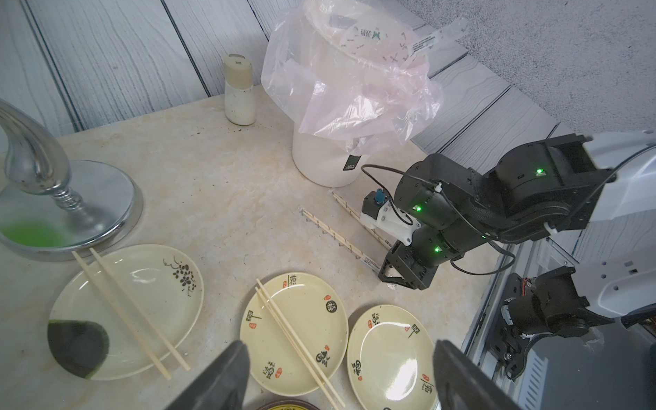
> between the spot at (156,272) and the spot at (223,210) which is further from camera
The spot at (223,210) is the more distant one.
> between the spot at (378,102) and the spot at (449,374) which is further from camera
The spot at (378,102) is the more distant one.
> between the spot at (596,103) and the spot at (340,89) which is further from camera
The spot at (596,103) is the more distant one.
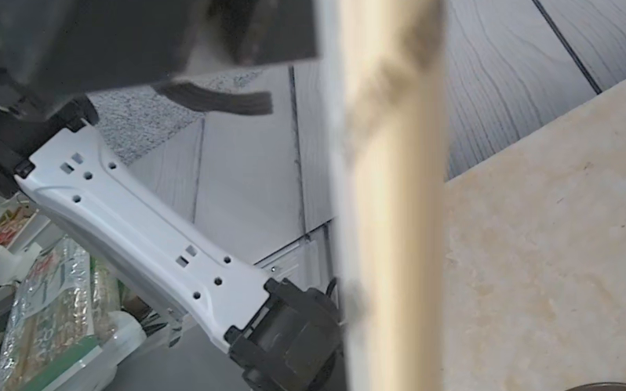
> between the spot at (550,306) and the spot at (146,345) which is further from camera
The spot at (146,345) is the more distant one.
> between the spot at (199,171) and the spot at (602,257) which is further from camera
The spot at (199,171) is the more distant one.
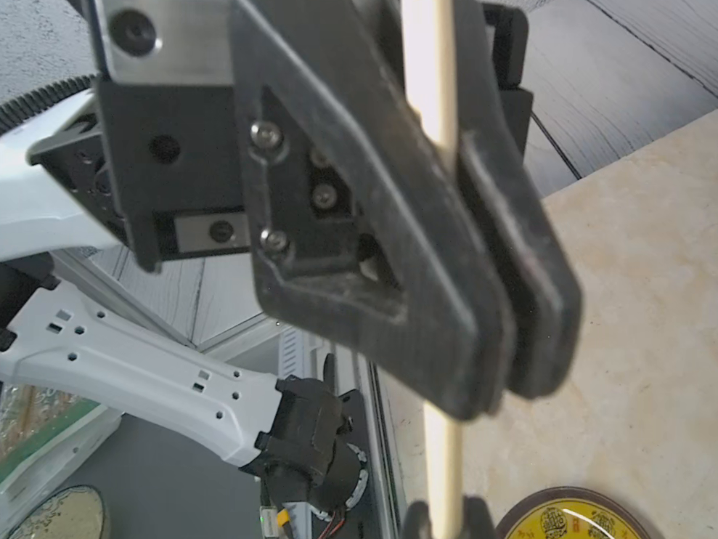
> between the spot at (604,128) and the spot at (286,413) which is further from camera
The spot at (604,128) is the more distant one.
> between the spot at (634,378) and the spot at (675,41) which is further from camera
The spot at (675,41) is the more distant one.
